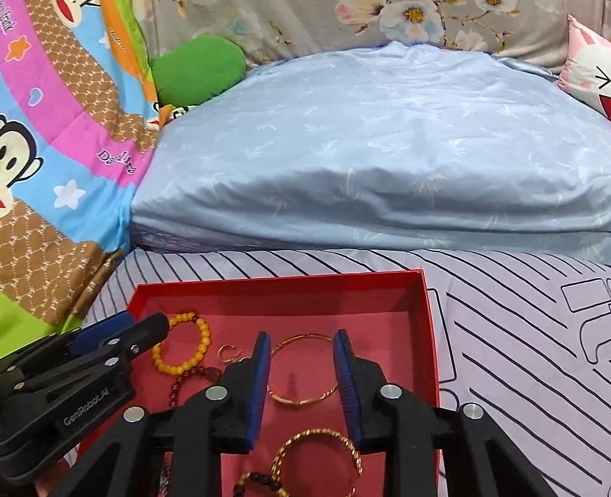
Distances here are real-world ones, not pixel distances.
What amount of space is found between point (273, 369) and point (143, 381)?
0.425ft

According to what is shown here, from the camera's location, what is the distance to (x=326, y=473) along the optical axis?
12.7 cm

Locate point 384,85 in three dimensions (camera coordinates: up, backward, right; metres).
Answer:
(0.336, -0.480, 0.161)

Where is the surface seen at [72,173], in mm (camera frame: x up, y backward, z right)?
(149, -354, -417)

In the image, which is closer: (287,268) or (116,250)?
(287,268)

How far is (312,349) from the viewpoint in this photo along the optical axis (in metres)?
0.192

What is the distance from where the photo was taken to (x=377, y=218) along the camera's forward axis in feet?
1.023

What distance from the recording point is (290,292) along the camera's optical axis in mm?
193

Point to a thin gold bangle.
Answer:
[300,402]

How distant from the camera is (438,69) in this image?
0.554 meters

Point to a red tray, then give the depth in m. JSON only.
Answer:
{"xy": [428, 330], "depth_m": 0.137}

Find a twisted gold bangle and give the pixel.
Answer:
(344, 441)

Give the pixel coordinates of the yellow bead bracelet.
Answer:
(205,334)

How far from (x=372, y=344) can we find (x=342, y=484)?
100mm

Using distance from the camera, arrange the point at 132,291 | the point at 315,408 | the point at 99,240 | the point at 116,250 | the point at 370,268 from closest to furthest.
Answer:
the point at 315,408 < the point at 370,268 < the point at 132,291 < the point at 99,240 < the point at 116,250

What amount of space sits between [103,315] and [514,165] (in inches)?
20.95

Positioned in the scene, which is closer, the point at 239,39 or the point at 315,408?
the point at 315,408

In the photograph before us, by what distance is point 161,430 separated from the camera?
59 millimetres

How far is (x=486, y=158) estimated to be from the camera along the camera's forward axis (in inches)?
10.13

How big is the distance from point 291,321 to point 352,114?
329 millimetres

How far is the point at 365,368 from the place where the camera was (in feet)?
0.296
